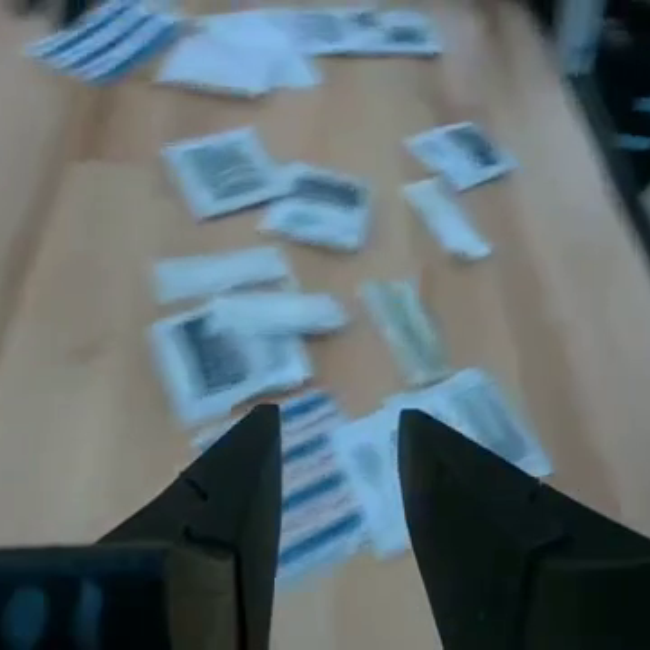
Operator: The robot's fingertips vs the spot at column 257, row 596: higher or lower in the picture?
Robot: Higher
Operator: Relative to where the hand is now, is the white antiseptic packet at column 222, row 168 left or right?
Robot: Left
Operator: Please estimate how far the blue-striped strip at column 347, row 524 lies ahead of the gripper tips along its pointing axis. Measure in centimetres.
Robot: Approx. 7.8 centimeters
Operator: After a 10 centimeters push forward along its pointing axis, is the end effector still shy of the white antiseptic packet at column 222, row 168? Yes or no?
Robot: Yes
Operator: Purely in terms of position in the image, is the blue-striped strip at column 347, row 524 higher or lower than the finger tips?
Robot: Lower
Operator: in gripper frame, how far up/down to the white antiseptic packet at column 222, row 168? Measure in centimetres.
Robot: 3.0 centimeters up
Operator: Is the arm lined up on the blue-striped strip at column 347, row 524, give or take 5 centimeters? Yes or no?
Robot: No
